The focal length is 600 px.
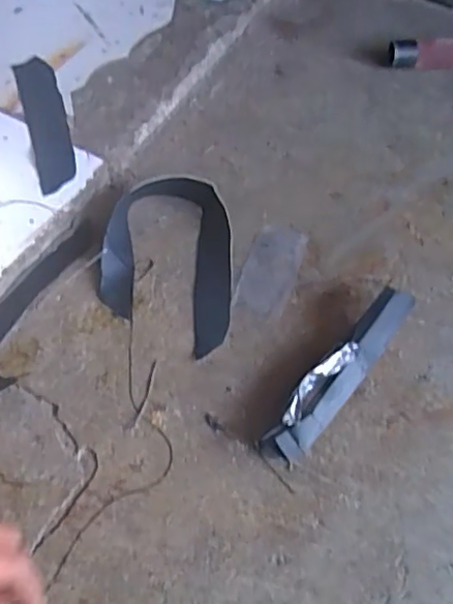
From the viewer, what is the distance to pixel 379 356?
0.527 metres

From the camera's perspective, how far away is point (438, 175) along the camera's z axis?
0.638 m

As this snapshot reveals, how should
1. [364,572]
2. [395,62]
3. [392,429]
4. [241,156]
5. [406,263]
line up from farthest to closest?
[395,62] → [241,156] → [406,263] → [392,429] → [364,572]

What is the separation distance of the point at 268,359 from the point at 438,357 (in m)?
0.152

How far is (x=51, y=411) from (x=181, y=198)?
9.80 inches

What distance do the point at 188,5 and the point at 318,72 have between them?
0.642ft

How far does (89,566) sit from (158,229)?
1.030 feet

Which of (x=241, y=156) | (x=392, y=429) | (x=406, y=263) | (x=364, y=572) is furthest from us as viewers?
(x=241, y=156)

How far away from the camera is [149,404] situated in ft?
1.666

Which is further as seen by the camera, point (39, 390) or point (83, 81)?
point (83, 81)

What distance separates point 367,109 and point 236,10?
22.6cm

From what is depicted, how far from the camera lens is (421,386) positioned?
1.692 feet

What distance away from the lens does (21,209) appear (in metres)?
0.594

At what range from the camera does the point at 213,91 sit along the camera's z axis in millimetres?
716

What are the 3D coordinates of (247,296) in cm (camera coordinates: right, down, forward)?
(2.0, -0.5, 56.5)

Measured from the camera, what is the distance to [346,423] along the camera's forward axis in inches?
19.68

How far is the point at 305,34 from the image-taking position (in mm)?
759

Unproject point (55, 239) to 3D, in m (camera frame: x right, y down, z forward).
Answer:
(-0.168, -0.062, 0.598)

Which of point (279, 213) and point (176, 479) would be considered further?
point (279, 213)

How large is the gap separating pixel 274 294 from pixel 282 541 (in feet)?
0.718

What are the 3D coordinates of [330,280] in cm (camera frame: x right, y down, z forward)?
(10.0, -2.0, 57.3)

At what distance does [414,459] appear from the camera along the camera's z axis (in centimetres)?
48.3

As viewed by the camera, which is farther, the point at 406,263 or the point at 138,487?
the point at 406,263
